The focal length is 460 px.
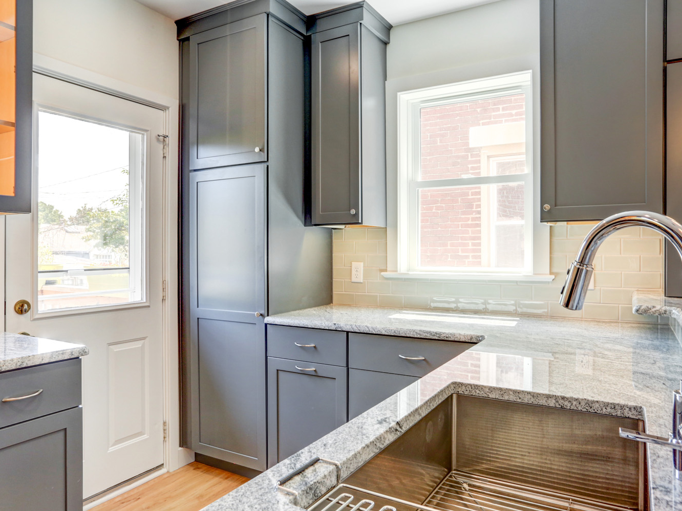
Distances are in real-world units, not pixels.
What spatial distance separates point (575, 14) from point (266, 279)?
1.90 meters

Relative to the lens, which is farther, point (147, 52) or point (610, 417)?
point (147, 52)

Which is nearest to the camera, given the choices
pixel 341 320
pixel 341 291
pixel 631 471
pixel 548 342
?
pixel 631 471

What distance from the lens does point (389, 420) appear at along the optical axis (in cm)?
89

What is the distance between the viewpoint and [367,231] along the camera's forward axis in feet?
9.63

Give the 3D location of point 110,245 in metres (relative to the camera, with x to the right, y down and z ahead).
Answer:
(-1.24, -0.06, 2.49)

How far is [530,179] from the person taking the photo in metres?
2.47

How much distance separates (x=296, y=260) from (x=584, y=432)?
1.91m

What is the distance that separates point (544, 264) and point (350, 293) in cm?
118

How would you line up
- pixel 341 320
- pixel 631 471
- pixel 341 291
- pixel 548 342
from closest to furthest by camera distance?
1. pixel 631 471
2. pixel 548 342
3. pixel 341 320
4. pixel 341 291

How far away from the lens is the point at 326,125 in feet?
8.84

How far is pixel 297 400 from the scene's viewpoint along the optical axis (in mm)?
2390

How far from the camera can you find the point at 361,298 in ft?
9.66

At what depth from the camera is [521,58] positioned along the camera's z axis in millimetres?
2466

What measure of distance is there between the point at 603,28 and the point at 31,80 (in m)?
2.32

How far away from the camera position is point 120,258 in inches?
99.8

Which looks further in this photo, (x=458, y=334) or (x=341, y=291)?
(x=341, y=291)

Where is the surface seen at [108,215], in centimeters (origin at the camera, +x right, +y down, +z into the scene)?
(-125, -21, 248)

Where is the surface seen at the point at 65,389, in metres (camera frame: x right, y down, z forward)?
(-0.97, 0.47, 1.63)

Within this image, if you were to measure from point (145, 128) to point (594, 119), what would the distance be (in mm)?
2304

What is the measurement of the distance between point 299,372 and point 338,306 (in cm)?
66

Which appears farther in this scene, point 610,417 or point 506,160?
point 506,160

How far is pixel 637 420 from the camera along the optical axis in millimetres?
971
